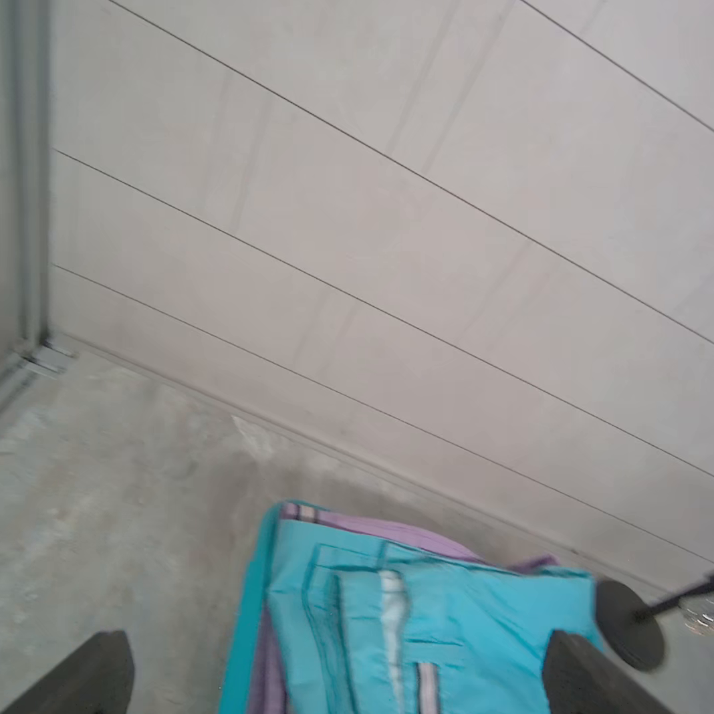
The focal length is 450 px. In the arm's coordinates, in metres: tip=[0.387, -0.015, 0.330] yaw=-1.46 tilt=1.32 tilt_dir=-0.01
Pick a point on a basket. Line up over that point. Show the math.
Basket: at (247, 634)
Spot straight below the gripper: below the image
Offset right in the image ~ 0.029 m
Offset up in the image ~ 0.073 m
Image right, in the arm's axes = (cos(yaw), sin(yaw)) = (cos(-1.46), sin(-1.46)) = (0.111, -0.994)
Image up, in the arm's axes = (-sin(yaw), cos(yaw)) = (0.994, 0.111)
Move = offset right * image right + offset up * image up = 0.029 * (0.111, -0.994) + 0.073 * (0.994, 0.111) = (0.076, -0.021) m
New position = tip + move = (0.387, -0.015) + (0.076, -0.021) = (0.463, -0.036) m
Distance to move = sqrt(0.076**2 + (-0.021)**2) = 0.079 m
Lined up before moving (within 0.02 m)? 0.079 >= 0.02, so no
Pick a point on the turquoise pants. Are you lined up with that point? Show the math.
Turquoise pants: at (466, 640)
Spot straight below the gripper: below the image
Offset right in the image ~ 0.203 m
Offset up in the image ~ 0.092 m
Image right, in the arm's axes = (cos(yaw), sin(yaw)) = (cos(-1.46), sin(-1.46)) = (0.111, -0.994)
Image up, in the arm's axes = (-sin(yaw), cos(yaw)) = (0.994, 0.111)
Move = offset right * image right + offset up * image up = 0.203 * (0.111, -0.994) + 0.092 * (0.994, 0.111) = (0.114, -0.192) m
New position = tip + move = (0.387, -0.015) + (0.114, -0.192) = (0.501, -0.207) m
Distance to move = sqrt(0.114**2 + (-0.192)**2) = 0.223 m
Lined up (within 0.02 m)? 0.223 >= 0.02, so no
